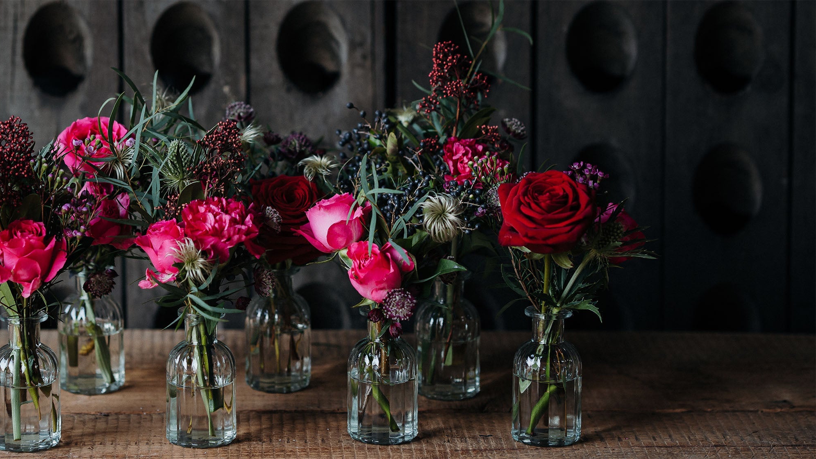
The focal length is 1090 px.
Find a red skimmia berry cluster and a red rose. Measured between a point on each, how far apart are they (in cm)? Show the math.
Red skimmia berry cluster: at (9, 160), depth ≈ 83.6 cm
Red rose: at (545, 212), depth ≈ 81.4 cm
Difference across the image ≈ 40.6 cm
Depth difference = 83.6 - 81.4 = 2.2 cm
Total distance = √(difference across the image² + depth difference²) = √(40.6² + 2.2²) = 40.7 cm
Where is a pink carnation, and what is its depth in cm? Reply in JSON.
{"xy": [220, 226], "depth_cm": 82.9}
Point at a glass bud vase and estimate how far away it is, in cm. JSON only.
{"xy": [546, 385], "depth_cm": 90.3}
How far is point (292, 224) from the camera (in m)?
0.894
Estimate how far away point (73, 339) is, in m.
1.026
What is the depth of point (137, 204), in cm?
91.0
